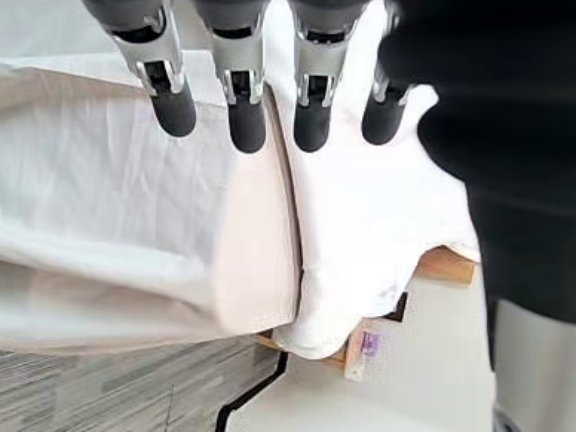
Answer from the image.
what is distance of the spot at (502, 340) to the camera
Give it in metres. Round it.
about 0.08 metres
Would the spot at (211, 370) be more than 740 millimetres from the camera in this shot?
yes
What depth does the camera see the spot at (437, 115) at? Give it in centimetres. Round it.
about 8 centimetres
